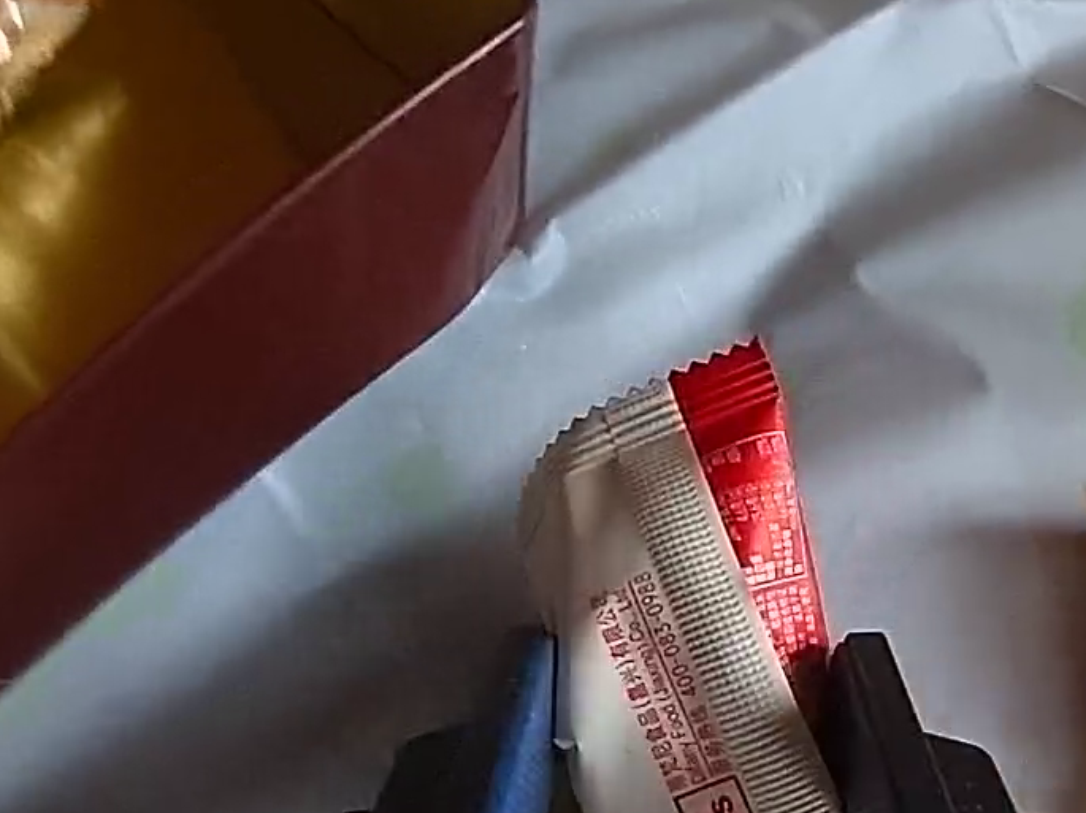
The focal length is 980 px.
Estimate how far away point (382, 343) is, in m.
0.141
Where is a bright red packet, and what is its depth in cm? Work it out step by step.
Location: (728, 398)
Edges: (713, 355), (825, 659)
Apparent size = sqrt((825 - 713)^2 + (659 - 355)^2) = 324 px
Real size: about 4.3 cm
Depth = focal length * real size / apparent size = 980 * 4.3 / 324 = 13.0 cm
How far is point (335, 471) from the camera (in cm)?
14.5
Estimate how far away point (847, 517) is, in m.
0.151
